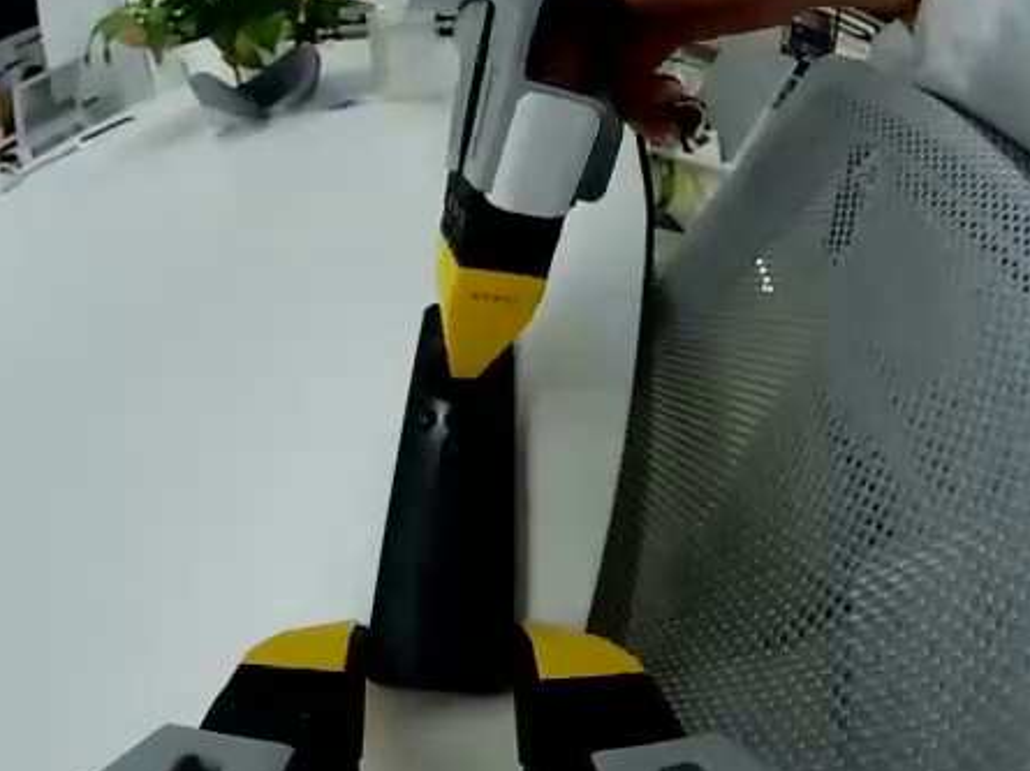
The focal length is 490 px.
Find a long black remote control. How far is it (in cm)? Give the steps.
Pixel: (445, 480)
Edges: (392, 495), (515, 507)
Size in the image = √((515 − 392)² + (507 − 495)²) = 124 px
Real size ≈ 3.7 cm
Depth = focal length × real size / size in the image = 490 × 3.7 / 124 = 14.6 cm
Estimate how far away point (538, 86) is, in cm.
9.1
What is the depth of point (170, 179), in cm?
39.9
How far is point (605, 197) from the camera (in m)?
0.32
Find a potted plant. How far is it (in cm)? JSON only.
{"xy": [218, 5], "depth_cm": 43.4}
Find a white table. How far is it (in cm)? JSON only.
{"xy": [98, 387], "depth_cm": 19.7}
